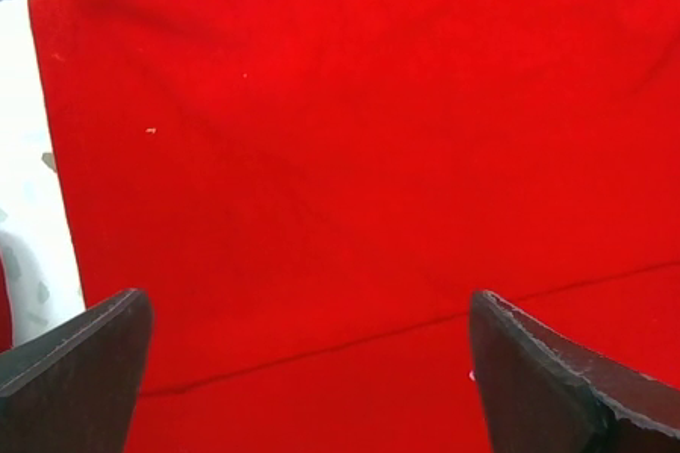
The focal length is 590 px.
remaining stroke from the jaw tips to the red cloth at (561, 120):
16.8 cm.
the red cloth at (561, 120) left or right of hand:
Right.
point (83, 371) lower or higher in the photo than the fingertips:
Lower.
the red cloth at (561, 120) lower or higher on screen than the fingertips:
Higher.
